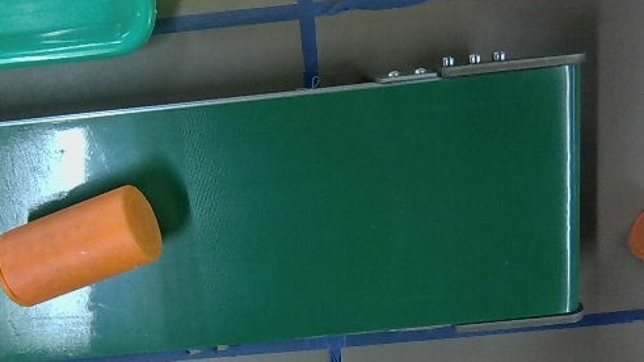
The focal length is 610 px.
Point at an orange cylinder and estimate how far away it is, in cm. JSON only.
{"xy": [76, 247], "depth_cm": 34.3}
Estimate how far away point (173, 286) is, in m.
0.373
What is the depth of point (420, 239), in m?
0.361
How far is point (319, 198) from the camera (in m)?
0.356
